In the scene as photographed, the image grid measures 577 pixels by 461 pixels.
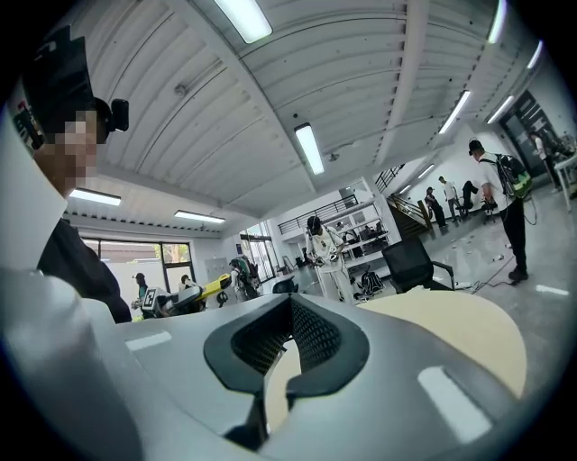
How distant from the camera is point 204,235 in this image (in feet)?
13.774

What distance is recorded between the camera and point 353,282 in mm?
2533

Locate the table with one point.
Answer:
(451, 334)

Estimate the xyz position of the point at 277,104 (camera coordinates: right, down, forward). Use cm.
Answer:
(-14.9, -144.2, 126.3)

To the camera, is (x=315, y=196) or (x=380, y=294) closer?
(x=380, y=294)

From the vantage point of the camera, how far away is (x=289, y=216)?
6.398m

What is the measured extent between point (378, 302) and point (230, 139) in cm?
232.7

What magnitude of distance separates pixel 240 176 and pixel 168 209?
182.5 cm

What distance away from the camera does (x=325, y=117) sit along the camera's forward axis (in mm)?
1596

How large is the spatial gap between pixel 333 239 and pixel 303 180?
1917 mm

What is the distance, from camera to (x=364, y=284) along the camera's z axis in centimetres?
244.5

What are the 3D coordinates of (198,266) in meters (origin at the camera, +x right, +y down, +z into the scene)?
(-2.838, 1.217, 3.685)

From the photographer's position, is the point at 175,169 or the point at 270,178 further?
the point at 270,178

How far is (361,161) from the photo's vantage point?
303.6cm

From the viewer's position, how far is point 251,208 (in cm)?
380.4

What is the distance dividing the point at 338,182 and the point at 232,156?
9.314ft

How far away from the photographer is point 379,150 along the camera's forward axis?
267.9 centimetres
